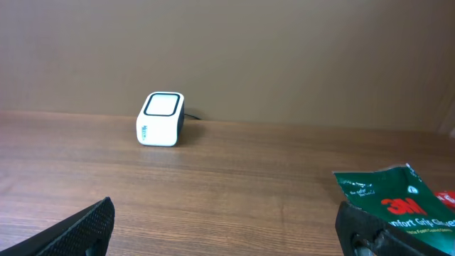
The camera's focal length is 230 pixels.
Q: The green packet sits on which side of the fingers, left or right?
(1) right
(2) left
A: (1)
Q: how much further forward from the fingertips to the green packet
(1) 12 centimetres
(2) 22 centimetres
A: (2)
